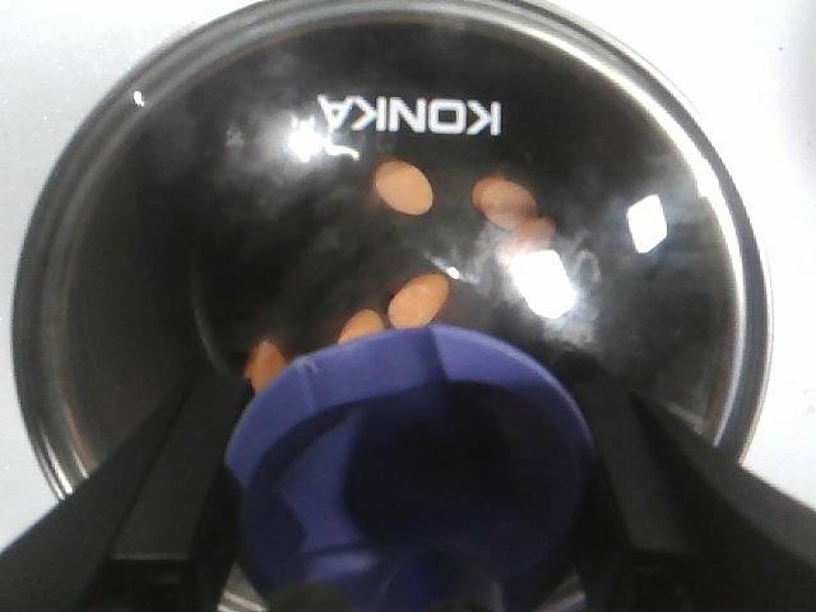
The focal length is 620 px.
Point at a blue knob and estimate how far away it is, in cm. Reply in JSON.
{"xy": [409, 471], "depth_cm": 9.5}
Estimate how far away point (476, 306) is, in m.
0.238
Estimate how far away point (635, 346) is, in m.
0.199
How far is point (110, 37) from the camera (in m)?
0.231
